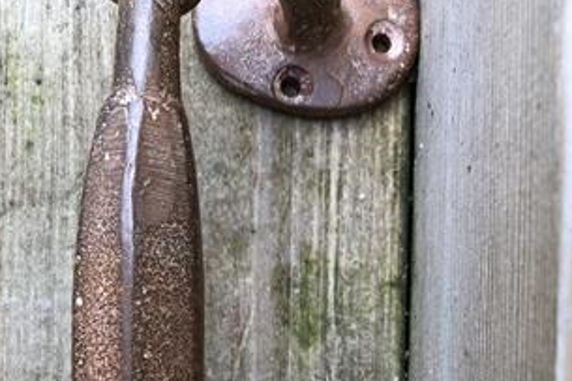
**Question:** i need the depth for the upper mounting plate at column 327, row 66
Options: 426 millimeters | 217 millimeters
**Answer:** 426 millimeters

